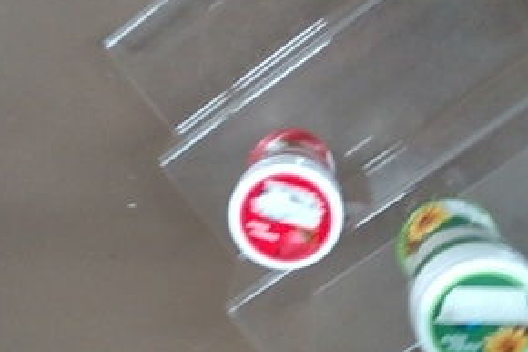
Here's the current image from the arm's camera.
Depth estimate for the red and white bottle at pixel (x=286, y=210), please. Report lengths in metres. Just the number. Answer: 0.336
